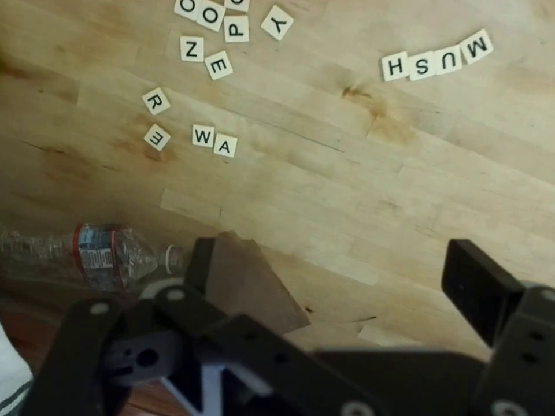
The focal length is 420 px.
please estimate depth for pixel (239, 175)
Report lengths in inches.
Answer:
Maybe 15.4 in.
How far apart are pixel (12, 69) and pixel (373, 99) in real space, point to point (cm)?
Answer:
Roughly 30.9 cm in a straight line.
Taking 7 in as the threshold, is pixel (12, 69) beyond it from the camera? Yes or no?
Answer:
yes
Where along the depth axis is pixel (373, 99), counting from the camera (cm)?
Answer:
About 35.1 cm from the camera.
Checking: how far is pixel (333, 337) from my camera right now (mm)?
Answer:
Somewhere near 484 mm.
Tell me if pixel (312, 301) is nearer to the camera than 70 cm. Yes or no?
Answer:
yes
